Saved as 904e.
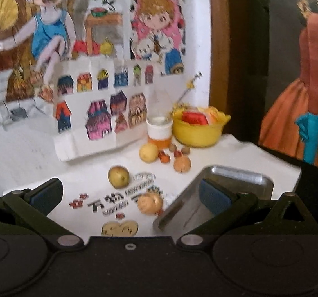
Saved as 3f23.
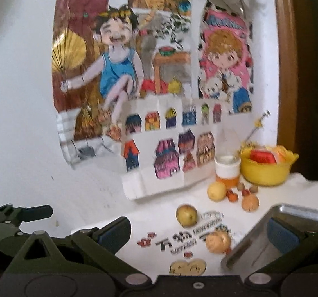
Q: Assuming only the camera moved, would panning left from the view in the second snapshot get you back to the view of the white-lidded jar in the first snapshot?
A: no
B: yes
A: A
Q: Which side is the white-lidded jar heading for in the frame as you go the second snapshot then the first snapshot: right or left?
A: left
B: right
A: A
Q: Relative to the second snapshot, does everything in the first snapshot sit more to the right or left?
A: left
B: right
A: A
